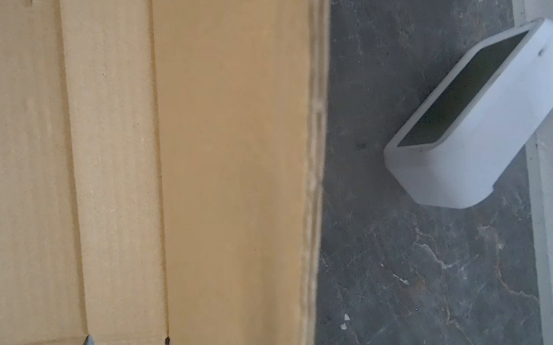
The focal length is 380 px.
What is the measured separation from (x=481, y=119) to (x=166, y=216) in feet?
0.664

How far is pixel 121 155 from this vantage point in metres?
0.230

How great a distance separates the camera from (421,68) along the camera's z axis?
319 mm

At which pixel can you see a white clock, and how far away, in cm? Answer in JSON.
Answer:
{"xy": [484, 114], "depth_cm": 24.6}

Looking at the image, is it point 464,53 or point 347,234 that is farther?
point 464,53

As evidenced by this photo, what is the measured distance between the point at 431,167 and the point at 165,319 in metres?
0.194

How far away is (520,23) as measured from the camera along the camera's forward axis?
356 millimetres

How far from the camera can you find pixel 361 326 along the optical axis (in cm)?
30.6

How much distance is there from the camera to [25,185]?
0.223 meters

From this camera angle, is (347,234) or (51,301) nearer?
(51,301)

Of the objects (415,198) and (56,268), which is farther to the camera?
(415,198)

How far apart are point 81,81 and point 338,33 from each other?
17.8 centimetres

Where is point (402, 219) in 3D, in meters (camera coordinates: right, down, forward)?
(0.105, 0.038, 0.316)

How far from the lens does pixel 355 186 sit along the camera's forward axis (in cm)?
30.2

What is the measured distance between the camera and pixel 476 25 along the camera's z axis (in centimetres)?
33.6

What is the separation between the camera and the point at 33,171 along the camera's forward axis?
0.224 m

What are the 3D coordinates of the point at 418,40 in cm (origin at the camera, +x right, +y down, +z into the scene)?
(11.5, -9.9, 31.8)

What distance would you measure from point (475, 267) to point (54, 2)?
367 mm
